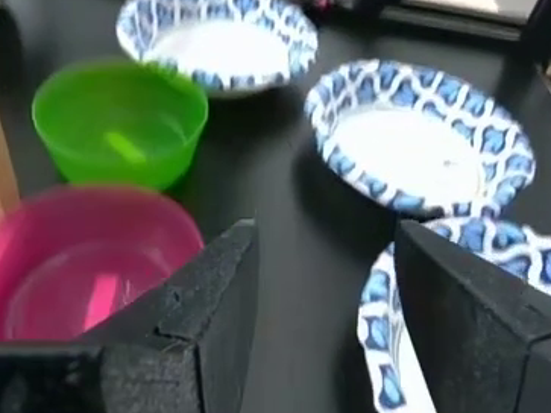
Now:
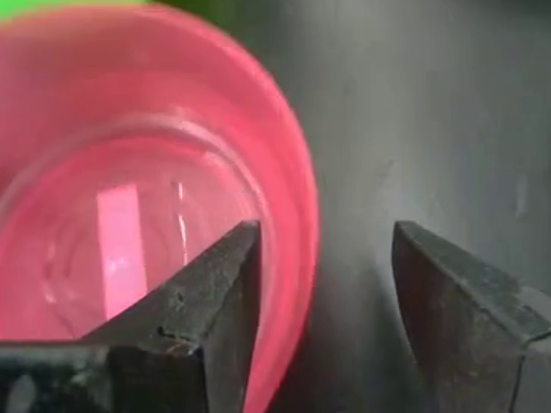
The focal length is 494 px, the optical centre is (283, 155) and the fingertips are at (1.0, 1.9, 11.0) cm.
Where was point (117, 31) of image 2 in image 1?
[143, 204]
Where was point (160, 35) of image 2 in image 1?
[161, 211]
